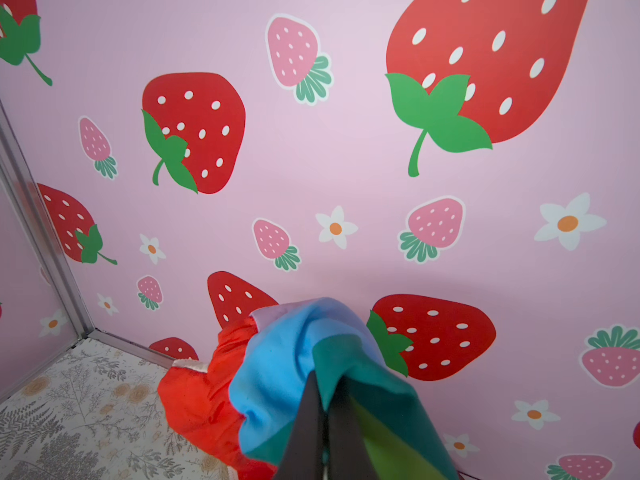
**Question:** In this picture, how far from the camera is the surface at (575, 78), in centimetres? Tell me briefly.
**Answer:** It's 24.6cm away.

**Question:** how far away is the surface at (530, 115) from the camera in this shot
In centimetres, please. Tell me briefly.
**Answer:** 26.8cm or so.

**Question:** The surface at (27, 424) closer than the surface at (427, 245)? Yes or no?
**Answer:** no

